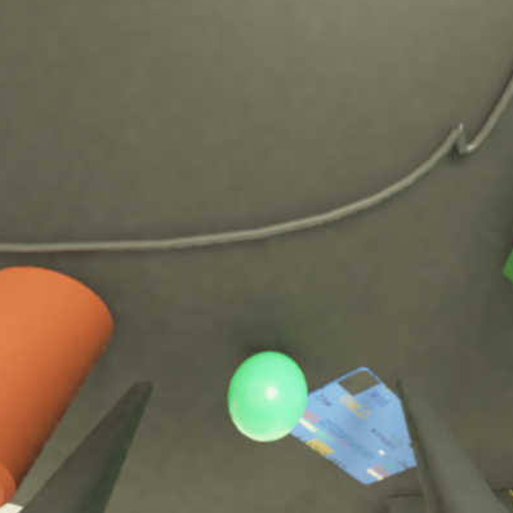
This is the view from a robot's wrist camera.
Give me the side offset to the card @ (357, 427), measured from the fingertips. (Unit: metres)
right: 0.037 m
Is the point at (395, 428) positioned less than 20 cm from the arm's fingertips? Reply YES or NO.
YES
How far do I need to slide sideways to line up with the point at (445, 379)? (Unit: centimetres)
right: 7.3 cm
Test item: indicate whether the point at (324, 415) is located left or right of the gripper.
right
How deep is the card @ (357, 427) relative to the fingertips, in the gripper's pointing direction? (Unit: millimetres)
about 19 mm
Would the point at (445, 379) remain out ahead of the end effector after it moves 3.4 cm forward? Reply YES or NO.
NO
